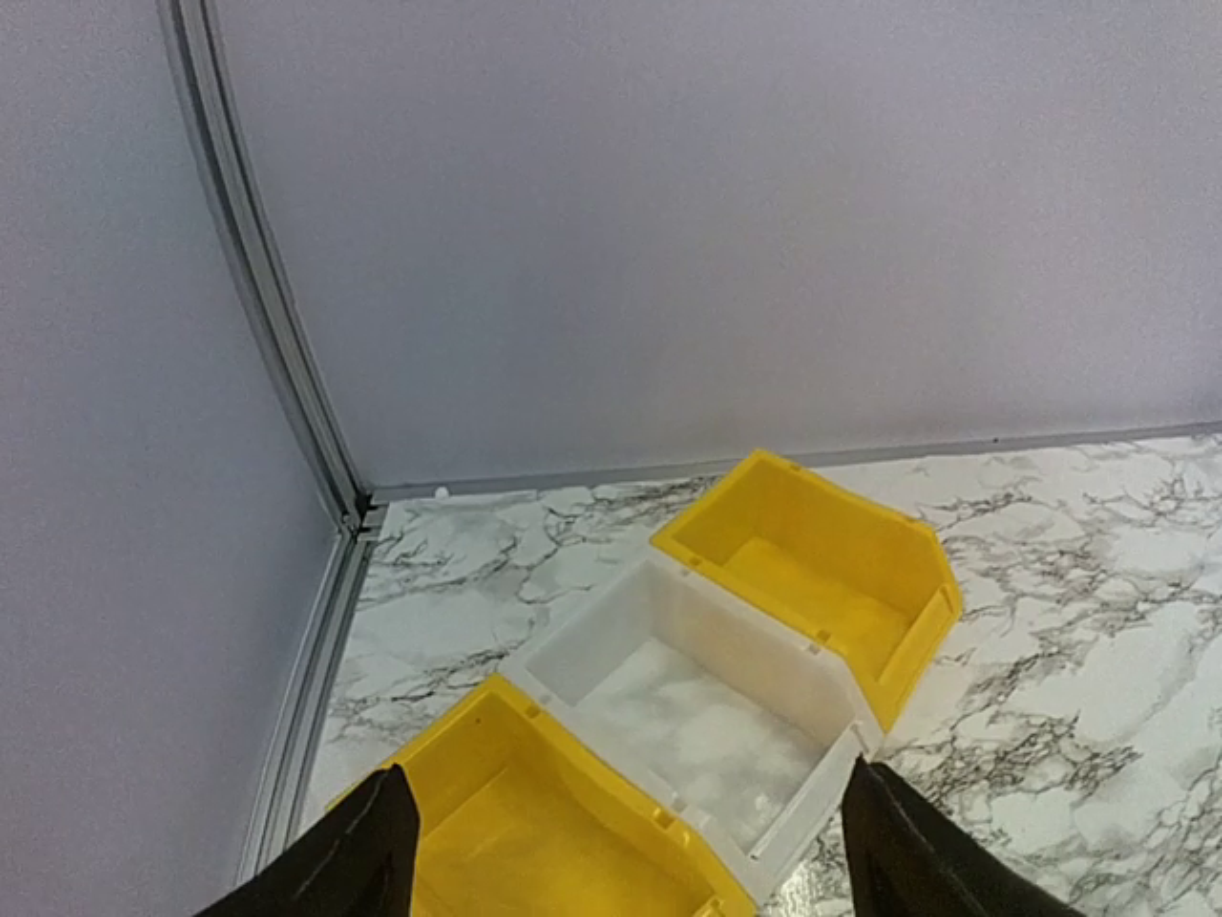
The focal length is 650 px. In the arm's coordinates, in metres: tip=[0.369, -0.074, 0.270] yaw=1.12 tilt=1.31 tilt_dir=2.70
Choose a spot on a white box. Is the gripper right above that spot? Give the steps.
White box: at (728, 715)
Where the gripper would land: below the image
Offset right in the image ≈ 0.045 m
Offset up in the image ≈ 0.157 m
Image right, in the arm's axes = (cos(yaw), sin(yaw)) = (cos(1.12), sin(1.12)) = (0.436, 0.900)
Image up, in the arm's axes = (-sin(yaw), cos(yaw)) = (-0.900, 0.436)
Move = offset right · image right + offset up · image up = 0.045 · (0.436, 0.900) + 0.157 · (-0.900, 0.436) = (-0.122, 0.109) m
Goal = tip + move = (0.369, -0.074) + (-0.122, 0.109) = (0.247, 0.035) m
Length of the move = √((-0.122)² + 0.109²) = 0.164 m
Lined up (within 0.02 m)? 0.164 ≥ 0.02, so no
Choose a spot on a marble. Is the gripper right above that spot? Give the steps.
Marble: at (1058, 726)
Where the gripper would land: below the image
Offset right in the image ≈ 0.267 m
Offset up in the image ≈ 0.112 m
Image right, in the arm's axes = (cos(yaw), sin(yaw)) = (cos(1.12), sin(1.12)) = (0.436, 0.900)
Image up, in the arm's axes = (-sin(yaw), cos(yaw)) = (-0.900, 0.436)
Move = offset right · image right + offset up · image up = 0.267 · (0.436, 0.900) + 0.112 · (-0.900, 0.436) = (0.016, 0.289) m
Goal = tip + move = (0.369, -0.074) + (0.016, 0.289) = (0.385, 0.215) m
Length of the move = √(0.016² + 0.289²) = 0.289 m
Lined up (within 0.02 m)? 0.289 ≥ 0.02, so no
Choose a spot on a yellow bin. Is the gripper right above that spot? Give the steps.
Yellow bin: at (837, 564)
Where the gripper would land: below the image
Offset right in the image ≈ 0.136 m
Offset up in the image ≈ 0.261 m
Image right, in the arm's axes = (cos(yaw), sin(yaw)) = (cos(1.12), sin(1.12)) = (0.436, 0.900)
Image up, in the arm's axes = (-sin(yaw), cos(yaw)) = (-0.900, 0.436)
Move = offset right · image right + offset up · image up = 0.136 · (0.436, 0.900) + 0.261 · (-0.900, 0.436) = (-0.176, 0.236) m
Goal = tip + move = (0.369, -0.074) + (-0.176, 0.236) = (0.193, 0.162) m
Length of the move = √((-0.176)² + 0.236²) = 0.294 m
Lined up (within 0.02 m)? 0.294 ≥ 0.02, so no
